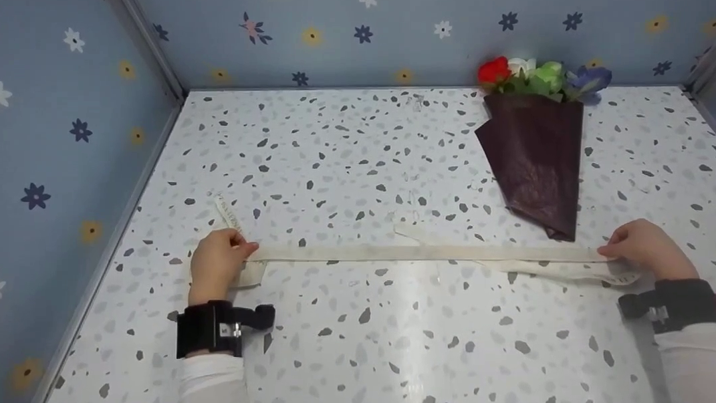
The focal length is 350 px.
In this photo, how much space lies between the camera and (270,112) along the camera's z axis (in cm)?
76.4

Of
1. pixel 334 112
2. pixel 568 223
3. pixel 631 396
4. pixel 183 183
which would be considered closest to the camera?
pixel 631 396

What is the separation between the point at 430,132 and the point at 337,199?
0.241 m

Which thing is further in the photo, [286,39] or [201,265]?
[286,39]

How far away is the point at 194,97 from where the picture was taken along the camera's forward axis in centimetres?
80.5

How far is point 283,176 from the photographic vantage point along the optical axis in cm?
65.8

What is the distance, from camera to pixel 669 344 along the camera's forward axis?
0.386 meters

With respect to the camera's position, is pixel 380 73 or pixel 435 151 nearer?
pixel 435 151

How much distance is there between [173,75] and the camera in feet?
2.697

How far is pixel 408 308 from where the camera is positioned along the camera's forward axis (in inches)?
19.67

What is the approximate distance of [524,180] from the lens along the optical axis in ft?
1.946

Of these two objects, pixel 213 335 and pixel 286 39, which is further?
pixel 286 39

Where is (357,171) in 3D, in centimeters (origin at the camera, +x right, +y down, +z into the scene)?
(0.0, -5.6, 65.3)

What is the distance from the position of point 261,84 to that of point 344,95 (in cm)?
20.4

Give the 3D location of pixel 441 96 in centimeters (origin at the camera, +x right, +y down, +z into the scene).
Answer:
(18.5, -23.2, 76.1)

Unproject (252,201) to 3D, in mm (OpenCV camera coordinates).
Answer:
(-182, 0, 630)

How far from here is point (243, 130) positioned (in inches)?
28.92

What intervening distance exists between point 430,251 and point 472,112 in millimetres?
342

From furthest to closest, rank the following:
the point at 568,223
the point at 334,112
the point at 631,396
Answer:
1. the point at 334,112
2. the point at 568,223
3. the point at 631,396

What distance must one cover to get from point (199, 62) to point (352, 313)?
0.650m

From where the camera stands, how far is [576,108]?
675mm

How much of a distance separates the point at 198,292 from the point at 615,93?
888 millimetres

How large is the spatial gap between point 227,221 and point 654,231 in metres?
0.645
